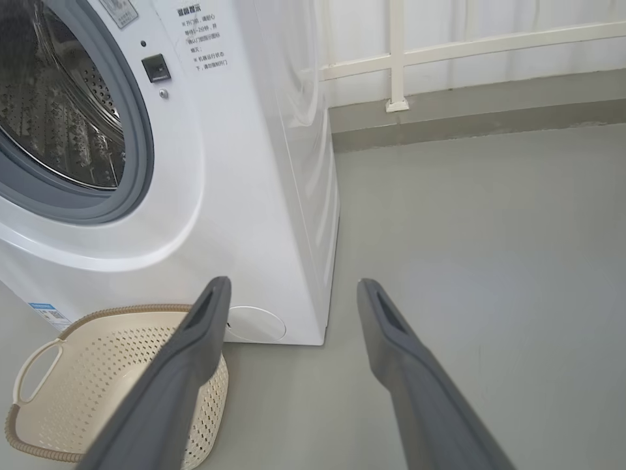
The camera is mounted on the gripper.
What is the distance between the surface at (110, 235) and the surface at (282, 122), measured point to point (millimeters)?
Somewhere around 304 millimeters.
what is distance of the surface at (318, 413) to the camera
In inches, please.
Maybe 18.3 inches.
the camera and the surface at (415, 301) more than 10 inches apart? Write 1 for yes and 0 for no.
1
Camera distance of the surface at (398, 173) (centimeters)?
90.7 centimeters.
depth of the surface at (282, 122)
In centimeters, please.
Around 33.6 centimeters.
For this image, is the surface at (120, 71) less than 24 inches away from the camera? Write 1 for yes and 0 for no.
1
